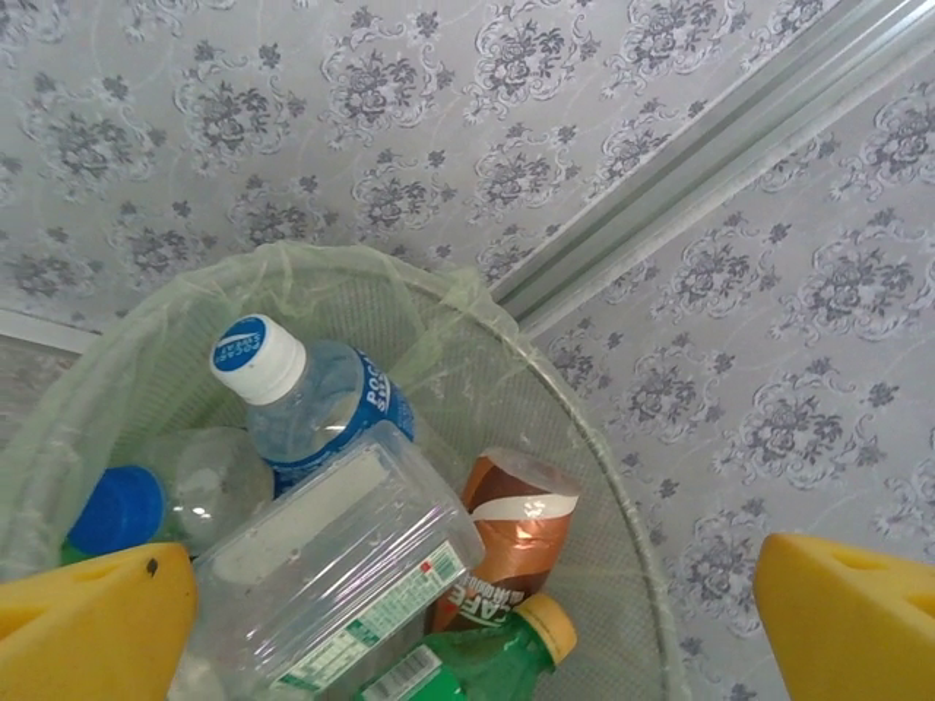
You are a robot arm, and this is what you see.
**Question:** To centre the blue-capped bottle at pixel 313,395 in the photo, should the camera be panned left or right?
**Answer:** left

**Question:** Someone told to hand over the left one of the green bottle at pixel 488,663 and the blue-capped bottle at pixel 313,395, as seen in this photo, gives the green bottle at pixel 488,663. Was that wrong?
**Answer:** yes

